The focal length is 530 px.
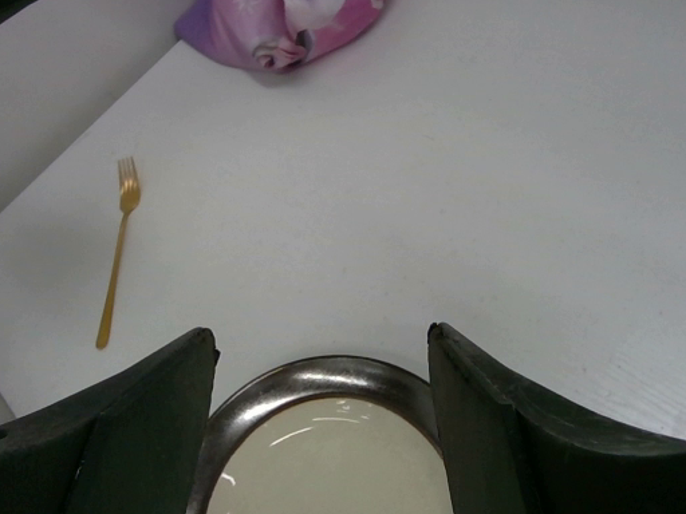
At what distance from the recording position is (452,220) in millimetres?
415

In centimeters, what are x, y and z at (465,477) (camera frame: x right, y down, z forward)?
(2.6, 4.6, 10.9)

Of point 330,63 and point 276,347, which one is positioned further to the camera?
point 330,63

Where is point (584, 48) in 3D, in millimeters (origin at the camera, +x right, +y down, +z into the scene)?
(212, -182, 466)

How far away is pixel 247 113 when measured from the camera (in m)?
0.566

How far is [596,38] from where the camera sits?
18.47 inches

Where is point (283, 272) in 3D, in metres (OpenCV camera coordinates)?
(-0.049, 0.013, 0.440)

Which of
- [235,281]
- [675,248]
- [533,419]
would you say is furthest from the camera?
[235,281]

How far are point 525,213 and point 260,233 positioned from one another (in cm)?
22.2

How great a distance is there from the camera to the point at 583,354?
1.099ft

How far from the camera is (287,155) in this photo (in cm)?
50.8

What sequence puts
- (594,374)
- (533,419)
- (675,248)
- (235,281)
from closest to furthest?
(533,419)
(594,374)
(675,248)
(235,281)

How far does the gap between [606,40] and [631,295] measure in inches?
9.80

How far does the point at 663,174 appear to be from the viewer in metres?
0.381

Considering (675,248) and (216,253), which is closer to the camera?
(675,248)

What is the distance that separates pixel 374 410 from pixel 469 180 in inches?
7.76

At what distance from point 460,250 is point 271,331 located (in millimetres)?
159

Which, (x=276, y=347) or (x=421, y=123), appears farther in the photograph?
(x=421, y=123)

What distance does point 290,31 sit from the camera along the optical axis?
513 millimetres

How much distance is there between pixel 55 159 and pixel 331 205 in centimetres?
37.9

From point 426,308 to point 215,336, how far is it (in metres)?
0.176

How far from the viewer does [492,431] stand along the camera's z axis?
89 millimetres

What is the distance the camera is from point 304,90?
1.814 ft
